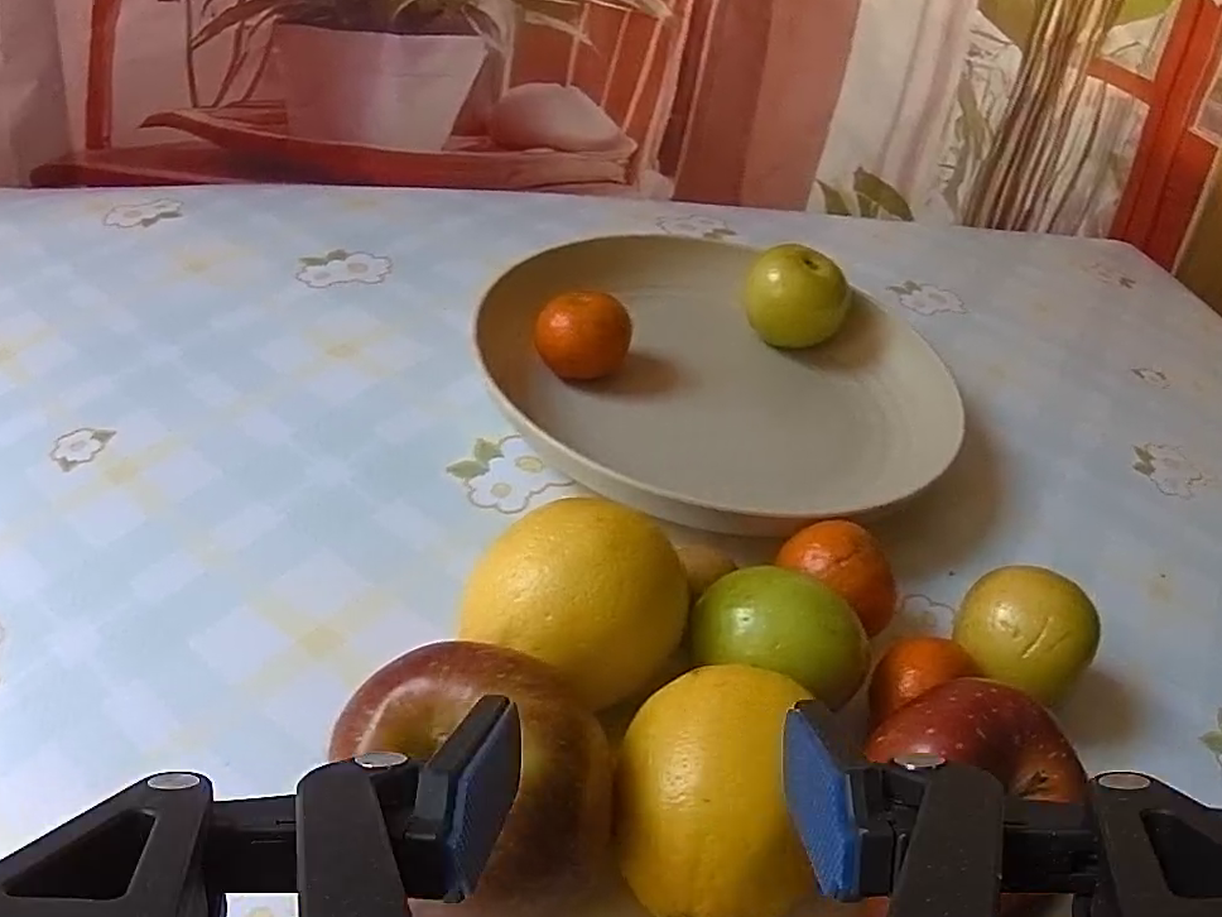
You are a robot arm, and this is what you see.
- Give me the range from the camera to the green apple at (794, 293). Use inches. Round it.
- Roughly 16 in from the viewpoint.
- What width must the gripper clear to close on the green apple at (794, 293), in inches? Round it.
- Maybe 2 in.
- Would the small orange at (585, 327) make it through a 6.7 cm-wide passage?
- yep
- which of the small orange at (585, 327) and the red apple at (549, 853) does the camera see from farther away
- The small orange is further.
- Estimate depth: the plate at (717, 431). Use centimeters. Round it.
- Roughly 37 cm from the viewpoint.
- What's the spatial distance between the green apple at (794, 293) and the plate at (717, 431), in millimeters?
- They're about 79 mm apart.
